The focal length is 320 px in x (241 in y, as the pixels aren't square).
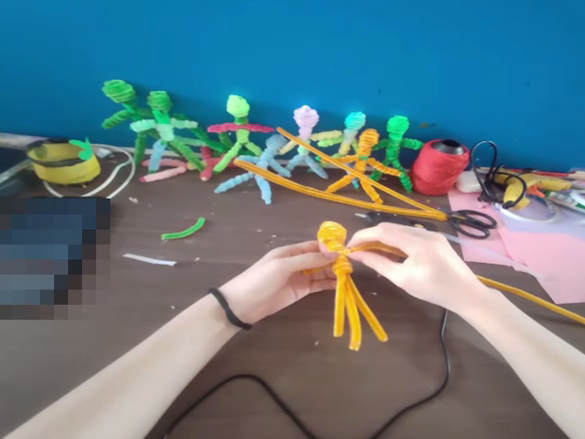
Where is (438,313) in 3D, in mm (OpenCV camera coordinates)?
(144, 123, 304)

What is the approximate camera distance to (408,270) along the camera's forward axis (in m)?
0.24

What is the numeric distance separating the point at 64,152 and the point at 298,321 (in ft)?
1.29

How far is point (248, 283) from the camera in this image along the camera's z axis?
26.5cm

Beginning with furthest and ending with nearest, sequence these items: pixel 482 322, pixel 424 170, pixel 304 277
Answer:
pixel 424 170 → pixel 304 277 → pixel 482 322

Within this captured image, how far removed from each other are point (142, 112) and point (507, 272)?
0.51 meters

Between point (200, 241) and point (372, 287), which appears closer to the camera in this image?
point (372, 287)

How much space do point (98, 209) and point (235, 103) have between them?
0.721ft

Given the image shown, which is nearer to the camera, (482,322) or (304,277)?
(482,322)

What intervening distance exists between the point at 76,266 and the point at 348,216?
29.4 centimetres

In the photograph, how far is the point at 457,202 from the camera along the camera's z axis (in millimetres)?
426

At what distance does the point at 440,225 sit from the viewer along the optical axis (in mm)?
386

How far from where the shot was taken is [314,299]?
318mm

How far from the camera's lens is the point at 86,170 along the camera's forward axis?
1.381 feet

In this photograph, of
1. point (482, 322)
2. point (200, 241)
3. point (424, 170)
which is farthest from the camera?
point (424, 170)

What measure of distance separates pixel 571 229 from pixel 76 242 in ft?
1.96

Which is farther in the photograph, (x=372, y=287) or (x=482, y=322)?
(x=372, y=287)

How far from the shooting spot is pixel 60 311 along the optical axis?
357 mm

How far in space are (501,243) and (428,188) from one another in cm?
13.4

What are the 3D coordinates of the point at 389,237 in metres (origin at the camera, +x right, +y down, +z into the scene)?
(0.076, 0.019, 0.242)

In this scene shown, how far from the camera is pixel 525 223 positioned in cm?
39.3

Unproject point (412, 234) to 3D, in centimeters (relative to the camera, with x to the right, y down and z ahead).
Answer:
(9.3, 1.6, 23.7)

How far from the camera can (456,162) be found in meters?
0.38
